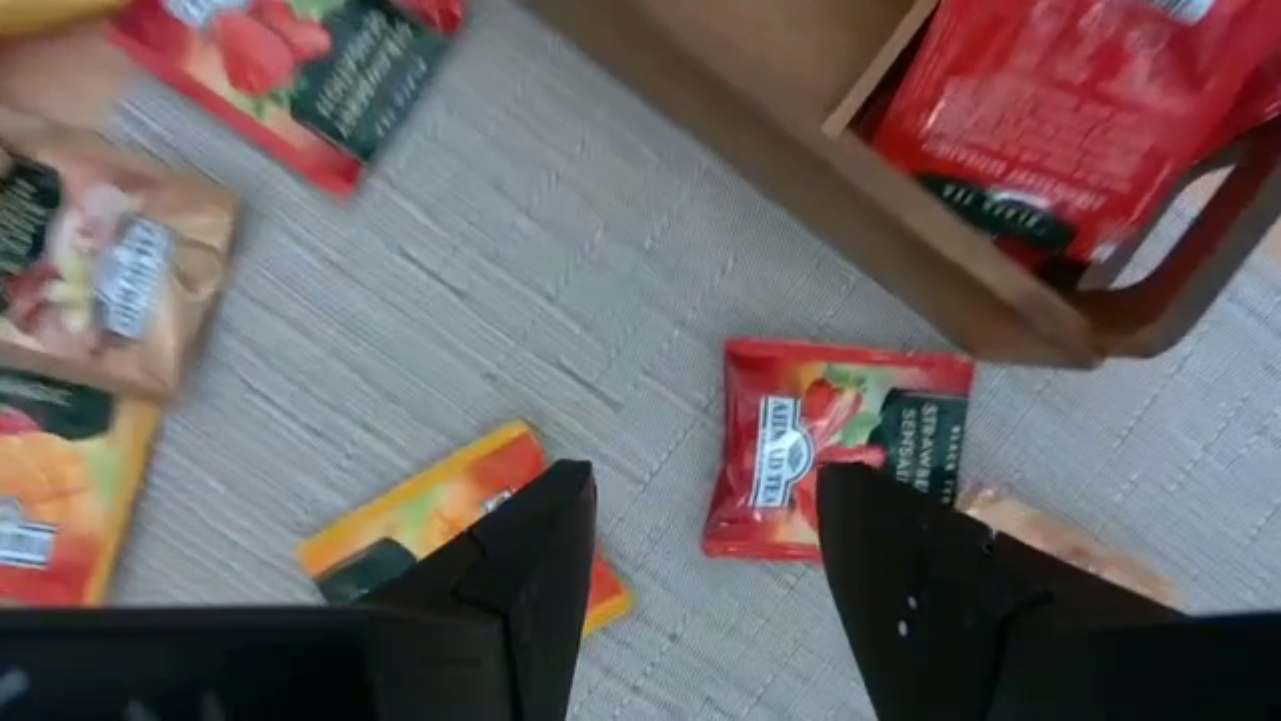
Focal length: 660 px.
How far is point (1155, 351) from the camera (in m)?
0.14
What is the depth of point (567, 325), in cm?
19.5
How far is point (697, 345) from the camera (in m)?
0.20
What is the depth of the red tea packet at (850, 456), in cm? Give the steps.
Real span ≈ 7.4 cm
Endpoints: (724, 446), (958, 465)
Apparent span = √((958 − 724)² + (465 − 446)²) = 235 px
Distance = focal length × real span ÷ apparent span = 660 × 7.4 ÷ 235 = 20.8 cm
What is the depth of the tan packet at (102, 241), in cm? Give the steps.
Real span ≈ 6.6 cm
Endpoints: (69, 378), (124, 151)
Apparent span = √((124 − 69)² + (378 − 151)²) = 234 px
Distance = focal length × real span ÷ apparent span = 660 × 6.6 ÷ 234 = 18.6 cm
